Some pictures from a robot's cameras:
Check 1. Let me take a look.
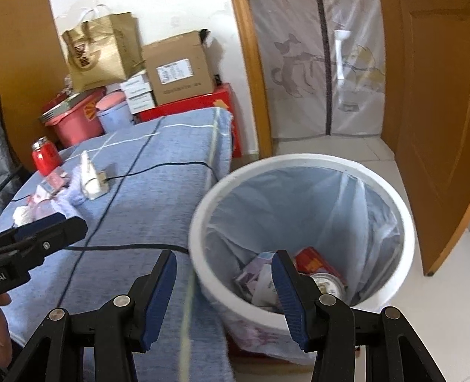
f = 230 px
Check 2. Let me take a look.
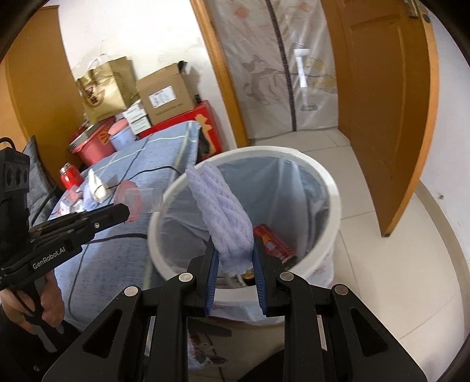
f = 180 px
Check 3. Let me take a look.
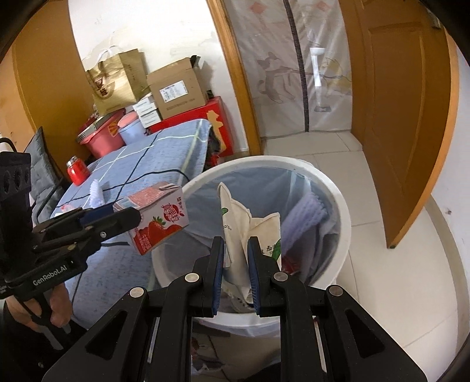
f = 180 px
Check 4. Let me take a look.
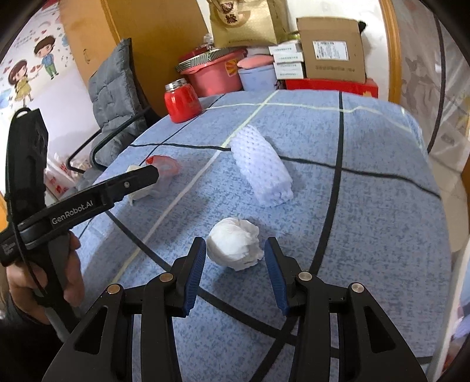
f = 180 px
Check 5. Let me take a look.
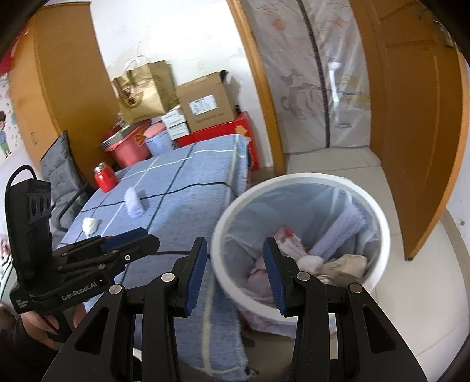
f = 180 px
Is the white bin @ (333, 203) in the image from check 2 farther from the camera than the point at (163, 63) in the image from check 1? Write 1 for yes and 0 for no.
0
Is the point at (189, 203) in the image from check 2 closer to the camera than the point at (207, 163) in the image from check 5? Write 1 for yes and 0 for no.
1
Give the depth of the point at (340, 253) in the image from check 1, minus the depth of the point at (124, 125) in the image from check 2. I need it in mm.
-513
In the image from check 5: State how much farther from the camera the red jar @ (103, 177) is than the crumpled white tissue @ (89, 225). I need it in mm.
182
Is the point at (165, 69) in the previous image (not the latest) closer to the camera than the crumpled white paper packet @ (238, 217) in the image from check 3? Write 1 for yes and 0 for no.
0
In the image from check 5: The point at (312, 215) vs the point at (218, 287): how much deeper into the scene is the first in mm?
100
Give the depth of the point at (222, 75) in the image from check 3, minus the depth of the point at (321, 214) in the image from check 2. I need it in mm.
605
